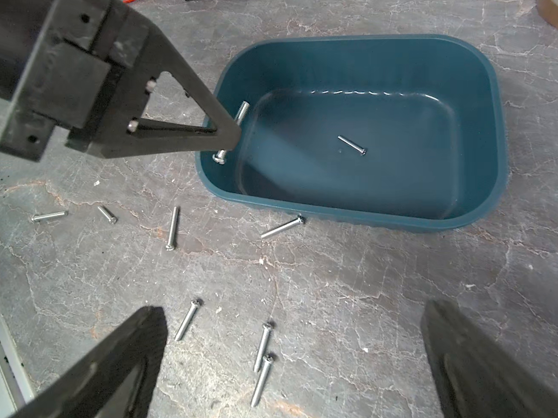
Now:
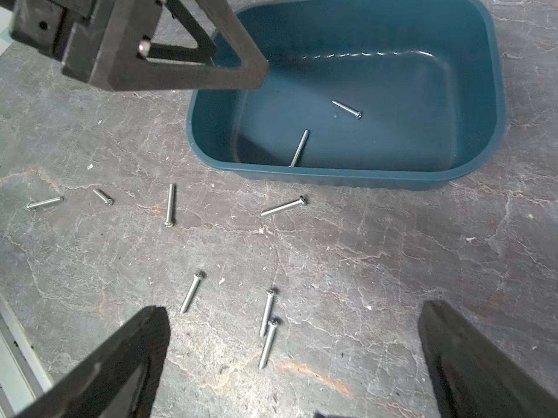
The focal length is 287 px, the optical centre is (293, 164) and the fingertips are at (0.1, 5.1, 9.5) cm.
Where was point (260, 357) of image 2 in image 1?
[253, 394]
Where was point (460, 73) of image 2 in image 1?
[463, 119]
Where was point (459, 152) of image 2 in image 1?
[460, 198]
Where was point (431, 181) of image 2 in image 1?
[432, 228]
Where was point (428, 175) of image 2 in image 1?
[430, 222]
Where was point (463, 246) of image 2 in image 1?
[462, 293]
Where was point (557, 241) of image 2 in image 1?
[557, 294]
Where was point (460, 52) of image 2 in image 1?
[464, 100]
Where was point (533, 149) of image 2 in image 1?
[534, 198]
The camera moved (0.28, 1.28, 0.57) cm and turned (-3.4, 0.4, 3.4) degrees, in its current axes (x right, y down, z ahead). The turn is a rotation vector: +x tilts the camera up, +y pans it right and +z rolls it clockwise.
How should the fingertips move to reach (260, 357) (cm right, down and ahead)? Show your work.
Match in image 1: (253, 394)
Lens distortion: small, but non-square pixels can throw off triangulation
Depth by eye ≈ 23.5 cm
Right of the camera ≈ -2.7 cm
Down from the camera ≈ 14.8 cm
From the fingertips = (right, down, depth) − fingertips = (-2.7, 14.8, 23.5) − (0.1, 5.1, 9.5) = (-2.8, 9.7, 14.0) cm
Between the fingers? no
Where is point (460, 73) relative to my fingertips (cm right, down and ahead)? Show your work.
Match in image 1: (463, 119)
Lens distortion: small, but non-square pixels can throw off triangulation
Depth by eye ≈ 26.3 cm
Right of the camera ≈ 15.3 cm
Down from the camera ≈ -7.8 cm
From the fingertips = (right, down, depth) − fingertips = (15.3, -7.8, 26.3) − (0.1, 5.1, 9.5) = (15.2, -12.9, 16.8) cm
Between the fingers? no
